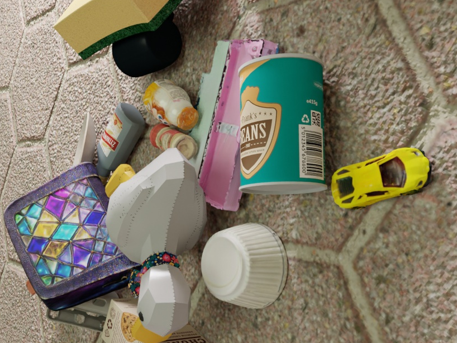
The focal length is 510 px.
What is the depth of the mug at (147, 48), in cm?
86.0
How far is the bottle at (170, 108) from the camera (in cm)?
80.3
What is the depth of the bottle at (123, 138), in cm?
95.9
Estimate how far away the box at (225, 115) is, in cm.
74.0
